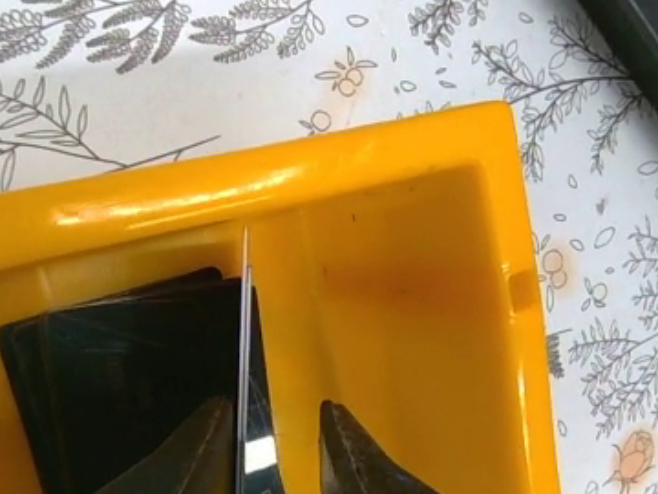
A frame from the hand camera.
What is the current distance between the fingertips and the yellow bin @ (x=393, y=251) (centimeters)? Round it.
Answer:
Approx. 4 centimetres
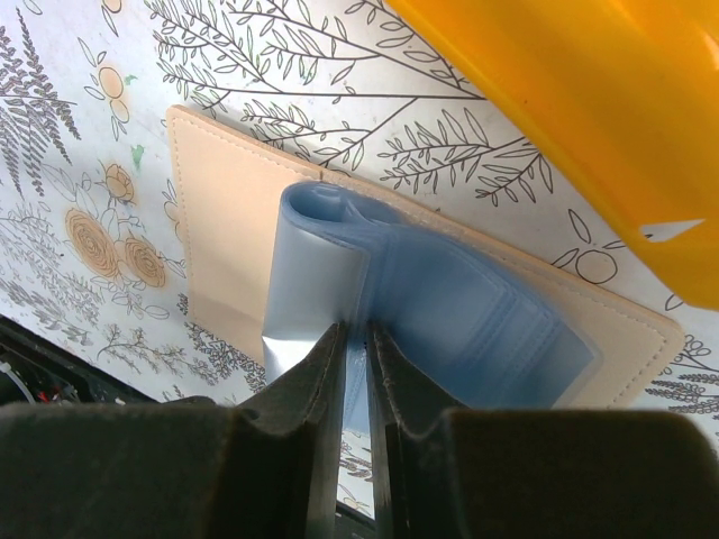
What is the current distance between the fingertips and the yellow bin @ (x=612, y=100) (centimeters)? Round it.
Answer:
Approx. 11 centimetres
